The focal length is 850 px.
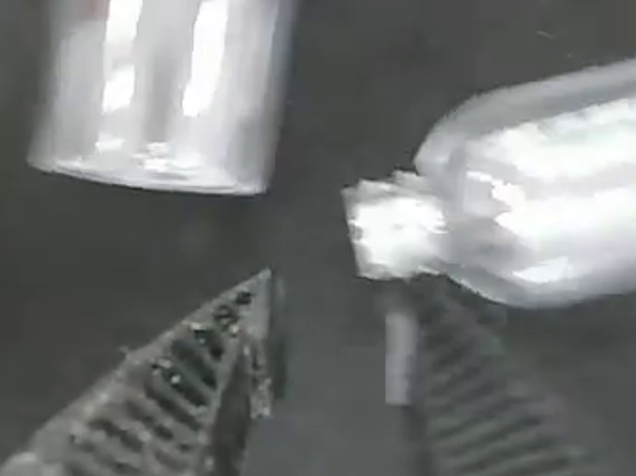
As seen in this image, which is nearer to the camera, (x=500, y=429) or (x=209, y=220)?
(x=500, y=429)

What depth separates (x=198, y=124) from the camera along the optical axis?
164mm

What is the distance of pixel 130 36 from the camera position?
6.41 inches

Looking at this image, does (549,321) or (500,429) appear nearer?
(500,429)

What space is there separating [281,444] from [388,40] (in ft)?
0.296

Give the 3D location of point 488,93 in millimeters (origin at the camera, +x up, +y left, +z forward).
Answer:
(31, -36, 179)

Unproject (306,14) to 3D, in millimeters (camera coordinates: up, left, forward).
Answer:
(46, 2, 176)

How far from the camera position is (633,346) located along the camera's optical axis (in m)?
0.188

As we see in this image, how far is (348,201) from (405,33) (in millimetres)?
38

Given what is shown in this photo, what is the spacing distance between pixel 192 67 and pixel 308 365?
0.068 m

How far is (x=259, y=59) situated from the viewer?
16.9cm

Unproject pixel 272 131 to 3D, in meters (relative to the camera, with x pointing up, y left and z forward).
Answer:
(0.022, 0.010, 0.180)

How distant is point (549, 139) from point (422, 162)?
27 mm

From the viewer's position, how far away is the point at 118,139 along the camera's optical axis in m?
0.163

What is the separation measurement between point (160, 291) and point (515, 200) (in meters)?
0.079

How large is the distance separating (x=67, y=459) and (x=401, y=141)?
4.19 inches

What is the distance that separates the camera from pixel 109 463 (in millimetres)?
95

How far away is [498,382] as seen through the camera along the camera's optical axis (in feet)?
0.351

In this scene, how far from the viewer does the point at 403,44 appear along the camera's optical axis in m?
0.178

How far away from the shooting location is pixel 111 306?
0.185 metres
